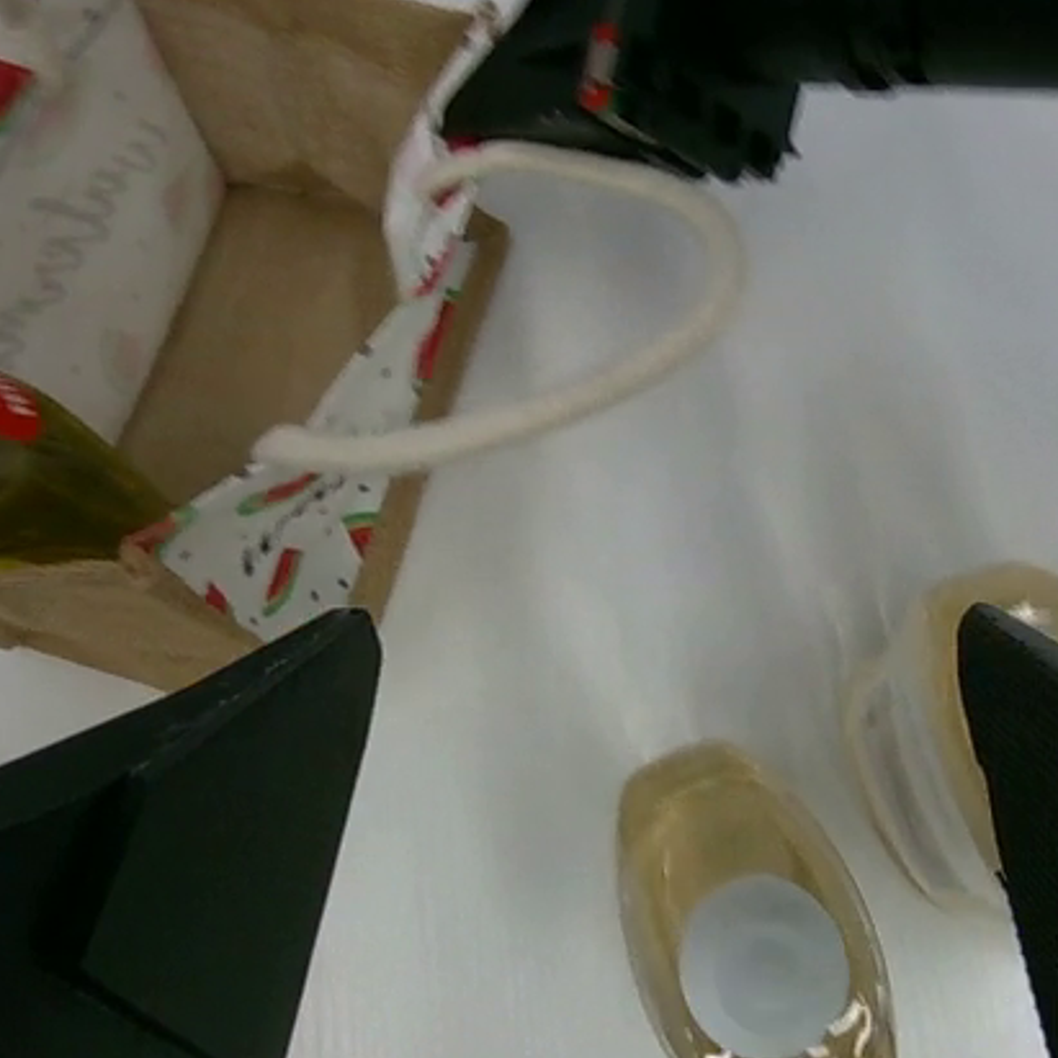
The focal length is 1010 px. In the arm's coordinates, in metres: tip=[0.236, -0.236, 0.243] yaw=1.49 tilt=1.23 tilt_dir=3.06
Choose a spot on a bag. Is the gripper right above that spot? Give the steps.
Bag: pixel (305, 75)
Spot straight below the gripper: (665, 778)
Offset right in the picture ≈ -0.120 m
Offset up in the picture ≈ 0.217 m
Picture right, in the arm's axes = (cos(yaw), sin(yaw)) = (cos(1.49), sin(1.49)) = (0.081, 0.997)
Picture up, in the arm's axes = (-sin(yaw), cos(yaw)) = (-0.997, 0.081)
Move = offset right × picture right + offset up × picture up = -0.120 × (0.081, 0.997) + 0.217 × (-0.997, 0.081) = (-0.226, -0.102) m
New position = tip + move = (0.236, -0.236) + (-0.226, -0.102) = (0.010, -0.338) m
Length of the move = √((-0.226)² + (-0.102)²) = 0.248 m
Lined up (within 0.02 m)? 0.248 ≥ 0.02, so no
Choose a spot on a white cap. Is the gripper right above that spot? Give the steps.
White cap: pixel (760, 953)
Spot straight below the gripper: (665, 778)
Offset right in the picture ≈ 0.018 m
Offset up in the picture ≈ -0.046 m
Picture right, in the arm's axes = (cos(yaw), sin(yaw)) = (cos(1.49), sin(1.49)) = (0.081, 0.997)
Picture up, in the arm's axes = (-sin(yaw), cos(yaw)) = (-0.997, 0.081)
Move = offset right × picture right + offset up × picture up = 0.018 × (0.081, 0.997) + (-0.046) × (-0.997, 0.081) = (0.047, 0.014) m
New position = tip + move = (0.236, -0.236) + (0.047, 0.014) = (0.283, -0.222) m
Length of the move = √(0.047² + 0.014²) = 0.049 m
Lined up (within 0.02 m)? 0.049 ≥ 0.02, so no
